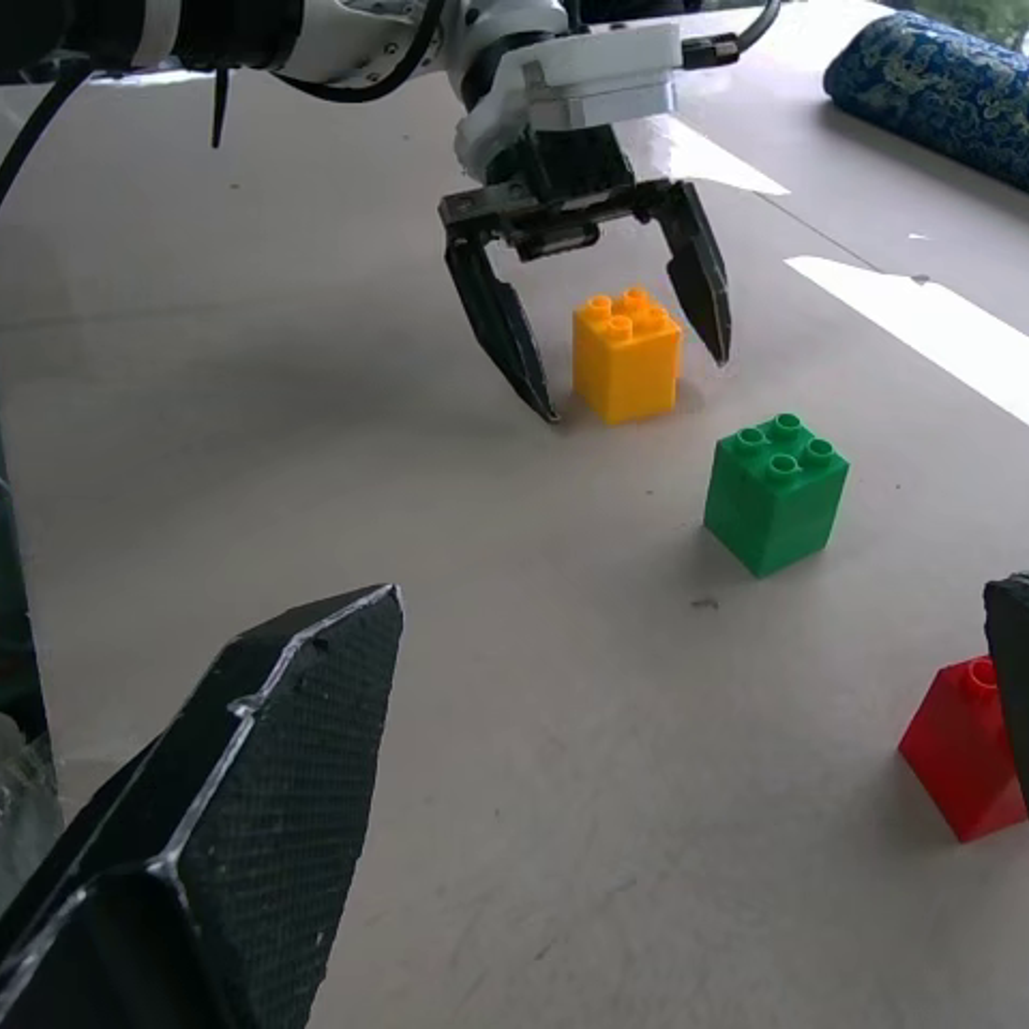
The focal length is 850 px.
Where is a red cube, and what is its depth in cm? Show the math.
Pixel: (959, 751)
Opposite edges: (940, 672), (976, 837)
Apparent size = √((976 − 940)² + (837 − 672)²) = 169 px
Physical size ≈ 4.1 cm
Distance from the camera = focal length × physical size ÷ apparent size = 850 × 4.1 ÷ 169 = 20.6 cm
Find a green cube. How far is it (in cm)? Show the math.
Pixel: (777, 481)
Opposite edges: (722, 542), (824, 440)
Apparent size = √((824 − 722)² + (542 − 440)²) = 144 px
Physical size ≈ 4.7 cm
Distance from the camera = focal length × physical size ÷ apparent size = 850 × 4.7 ÷ 144 = 27.7 cm
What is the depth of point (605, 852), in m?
0.206
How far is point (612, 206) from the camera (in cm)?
32.6
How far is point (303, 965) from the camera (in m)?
0.071
